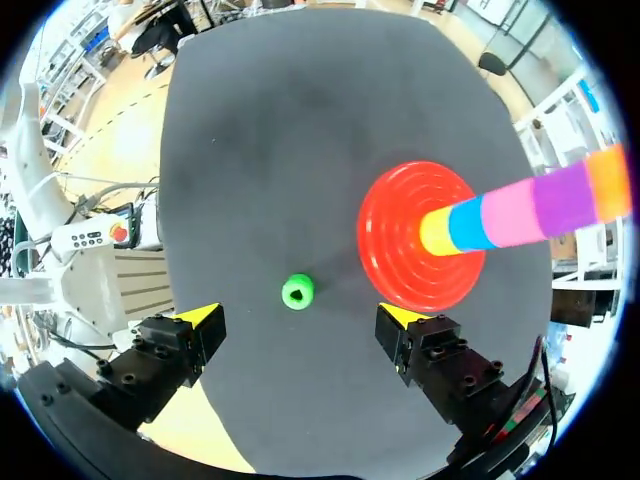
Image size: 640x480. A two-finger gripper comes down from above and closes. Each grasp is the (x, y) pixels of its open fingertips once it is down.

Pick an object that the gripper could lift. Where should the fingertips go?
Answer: [[277, 279], [321, 300]]

